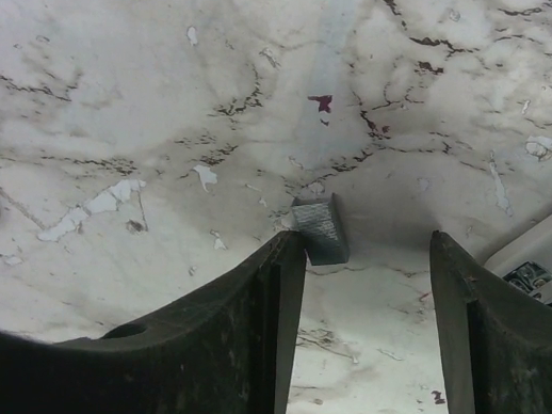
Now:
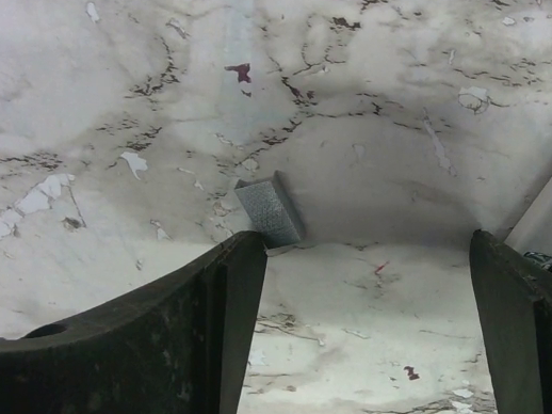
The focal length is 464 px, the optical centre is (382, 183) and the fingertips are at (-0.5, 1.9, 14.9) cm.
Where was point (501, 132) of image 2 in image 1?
out of view
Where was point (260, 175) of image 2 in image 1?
[322, 197]
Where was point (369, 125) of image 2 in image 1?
[436, 162]
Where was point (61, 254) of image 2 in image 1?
[118, 254]
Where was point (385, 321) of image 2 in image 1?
[421, 346]
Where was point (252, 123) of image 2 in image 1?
[324, 149]
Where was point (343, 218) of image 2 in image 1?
[397, 245]
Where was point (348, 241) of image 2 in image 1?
[399, 267]
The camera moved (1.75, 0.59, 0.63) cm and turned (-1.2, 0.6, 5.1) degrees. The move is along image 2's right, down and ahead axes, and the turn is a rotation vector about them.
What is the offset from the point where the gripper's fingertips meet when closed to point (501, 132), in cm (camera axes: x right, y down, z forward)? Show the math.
Match in image 1: out of view, so can't triangulate
Depth by eye: about 12.9 cm
Right of the camera = (x - centre x) * depth / focal length = (501 - 382) * 12.9 / 464 = 3.3 cm
Down from the camera = (y - centre y) * depth / focal length = (132 - 183) * 12.9 / 464 = -1.4 cm
From the fingertips = (right, down, depth) - fingertips = (3.3, -1.4, 12.9) - (-0.5, 1.9, 14.9) = (3.8, -3.3, -2.0) cm
Would the fingertips close on that exact spot? no
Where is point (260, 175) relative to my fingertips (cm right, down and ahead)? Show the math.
Match in image 1: (322, 197)
Lens distortion: small
Without the rotation = (322, 197) rotated by (1.2, -0.6, -5.1) degrees = (318, 193)
Parallax in x = 318 - 260 = 58 px
Pixels from centre = 318 - 382 = -64 px
Depth = (focal length * move right - pixels from centre * move ahead) / parallax = (464 * 1.75 - (-64) * 0.63) / 58 = (812 - (-40.32)) / 58 = 852.32 / 58 = 14.7 cm
Right of the camera = (x - centre x) * depth / focal length = (260 - 382) * 14.7 / 464 = -3.9 cm
Down from the camera = (y - centre y) * depth / focal length = (175 - 183) * 14.7 / 464 = -0.3 cm
From the fingertips = (right, down, depth) - fingertips = (-3.9, -0.3, 14.7) - (-0.5, 1.9, 14.9) = (-3.4, -2.2, -0.2) cm
Would the fingertips close on that exact spot? maybe
